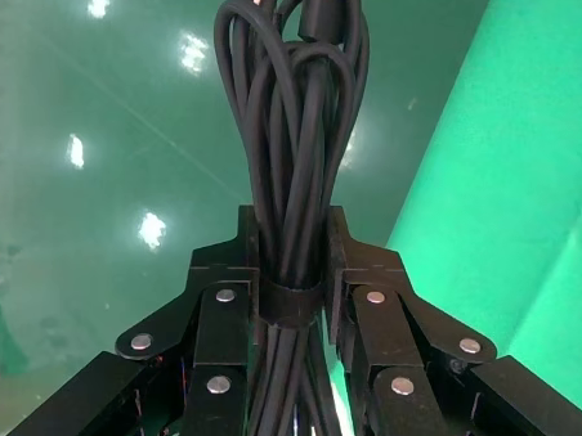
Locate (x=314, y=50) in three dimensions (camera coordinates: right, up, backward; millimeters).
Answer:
(6, 40, -135)

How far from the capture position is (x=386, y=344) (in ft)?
0.349

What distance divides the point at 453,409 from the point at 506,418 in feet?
0.042

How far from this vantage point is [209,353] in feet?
0.335

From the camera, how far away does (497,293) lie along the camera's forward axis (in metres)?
0.366

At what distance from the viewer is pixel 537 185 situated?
1.117 ft

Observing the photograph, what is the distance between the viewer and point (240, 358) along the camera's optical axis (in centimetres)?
10.1

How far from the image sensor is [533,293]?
1.152 ft

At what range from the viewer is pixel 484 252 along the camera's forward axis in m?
0.367

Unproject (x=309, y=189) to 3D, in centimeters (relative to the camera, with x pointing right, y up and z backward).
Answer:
(0.5, 0.7, -14.3)

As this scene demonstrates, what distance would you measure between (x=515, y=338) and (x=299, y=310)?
0.260 m

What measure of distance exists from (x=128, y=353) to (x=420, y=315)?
0.060 m

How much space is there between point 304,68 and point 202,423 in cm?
8.7

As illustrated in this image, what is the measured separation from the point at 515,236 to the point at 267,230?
250 millimetres

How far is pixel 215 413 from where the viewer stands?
0.088 metres

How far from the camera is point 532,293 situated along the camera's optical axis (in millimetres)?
352

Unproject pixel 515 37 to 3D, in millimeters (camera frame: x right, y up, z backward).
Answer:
(134, 108, -341)
